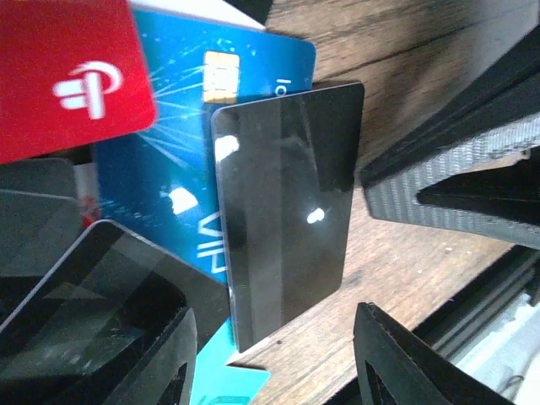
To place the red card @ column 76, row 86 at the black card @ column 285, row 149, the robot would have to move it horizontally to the right in the image.
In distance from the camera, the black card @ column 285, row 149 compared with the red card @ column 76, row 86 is farther.
